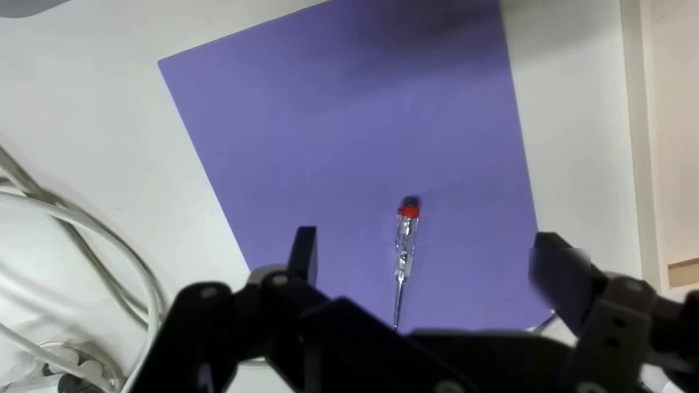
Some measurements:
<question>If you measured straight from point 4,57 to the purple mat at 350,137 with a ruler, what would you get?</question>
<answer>The distance from point 4,57 to the purple mat at 350,137 is 27.7 cm.</answer>
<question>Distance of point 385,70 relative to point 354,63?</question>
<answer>Taking depth into account, point 354,63 and point 385,70 are 2.4 cm apart.</answer>
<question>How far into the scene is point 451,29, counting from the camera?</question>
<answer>The depth of point 451,29 is 29.9 cm.</answer>
